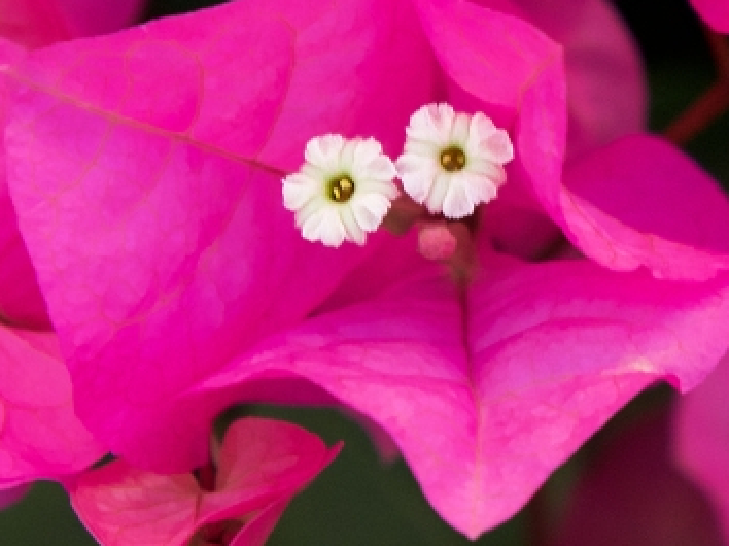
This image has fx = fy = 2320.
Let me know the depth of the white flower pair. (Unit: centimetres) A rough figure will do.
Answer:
approximately 15 cm
